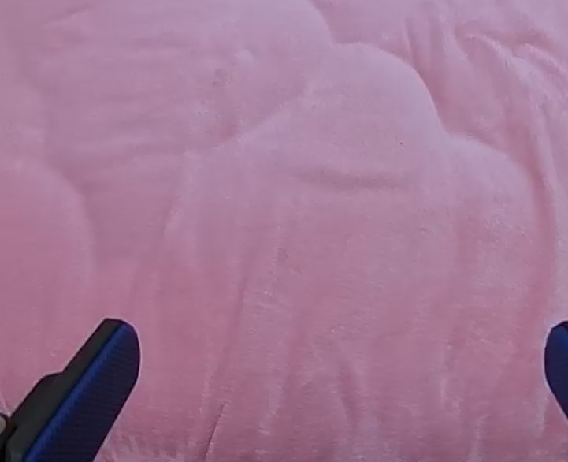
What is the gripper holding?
The gripper isn't holding anything.

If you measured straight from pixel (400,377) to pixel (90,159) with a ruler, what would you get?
About 37.6 cm.

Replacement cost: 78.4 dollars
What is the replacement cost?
The replacement cost is 78.4 dollars.

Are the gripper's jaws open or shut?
Wide open

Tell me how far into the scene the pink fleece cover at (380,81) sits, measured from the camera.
The depth is 45.3 cm.

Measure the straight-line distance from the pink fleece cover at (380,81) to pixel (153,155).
Around 24.0 cm.

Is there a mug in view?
No, there is no mug in view.

